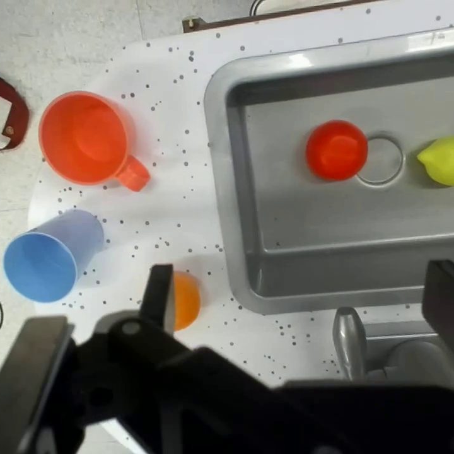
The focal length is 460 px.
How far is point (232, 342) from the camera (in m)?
0.36
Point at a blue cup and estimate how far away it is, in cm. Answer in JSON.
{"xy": [80, 232], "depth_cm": 31.4}
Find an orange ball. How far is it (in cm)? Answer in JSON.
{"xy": [187, 301], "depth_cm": 32.7}
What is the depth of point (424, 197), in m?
0.37
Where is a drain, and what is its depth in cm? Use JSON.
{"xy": [383, 161], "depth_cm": 36.5}
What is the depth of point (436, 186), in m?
0.36
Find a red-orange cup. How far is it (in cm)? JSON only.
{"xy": [81, 139], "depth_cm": 32.6}
